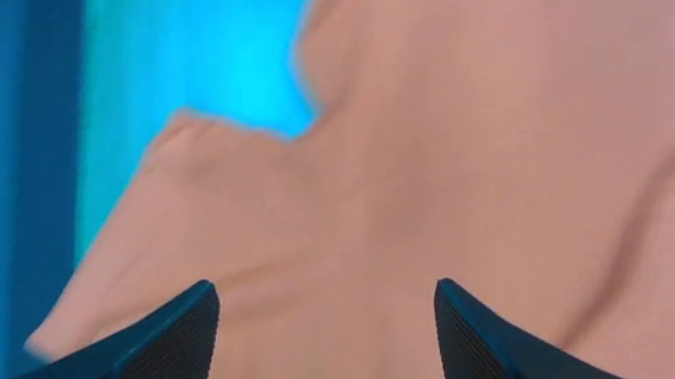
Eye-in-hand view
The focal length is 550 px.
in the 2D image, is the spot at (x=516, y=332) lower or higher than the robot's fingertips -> Lower.
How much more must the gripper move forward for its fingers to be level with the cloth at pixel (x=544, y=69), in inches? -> Roughly 6.0 in.
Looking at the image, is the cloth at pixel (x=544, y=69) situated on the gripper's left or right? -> Right.
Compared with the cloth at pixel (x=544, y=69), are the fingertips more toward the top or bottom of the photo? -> Bottom.
